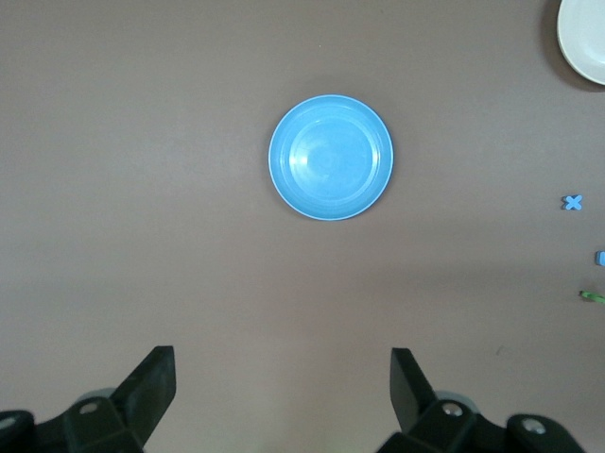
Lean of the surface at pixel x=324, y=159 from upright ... 88°
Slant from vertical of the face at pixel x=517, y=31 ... 90°
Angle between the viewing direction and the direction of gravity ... 7°
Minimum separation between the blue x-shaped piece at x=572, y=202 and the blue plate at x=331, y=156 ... 29 cm
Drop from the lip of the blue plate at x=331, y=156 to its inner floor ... 2 cm
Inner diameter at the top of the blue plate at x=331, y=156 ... 19 cm
